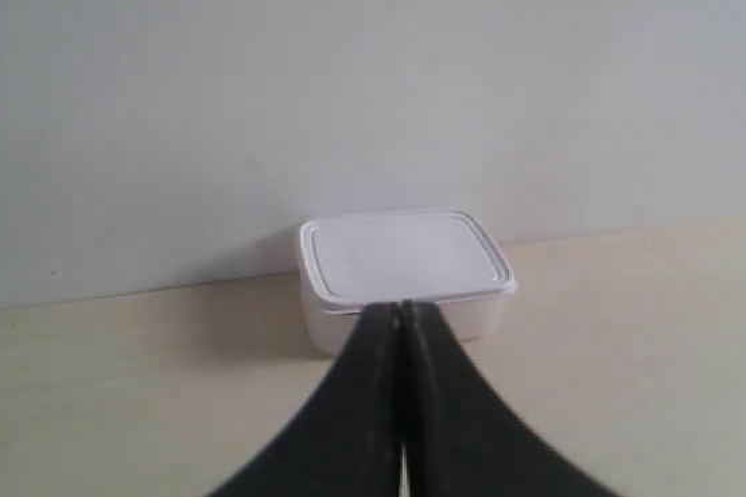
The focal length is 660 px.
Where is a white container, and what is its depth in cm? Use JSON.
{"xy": [403, 264], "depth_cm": 60.3}
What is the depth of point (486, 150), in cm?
66.1
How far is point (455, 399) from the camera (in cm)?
8.3
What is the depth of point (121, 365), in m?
0.55
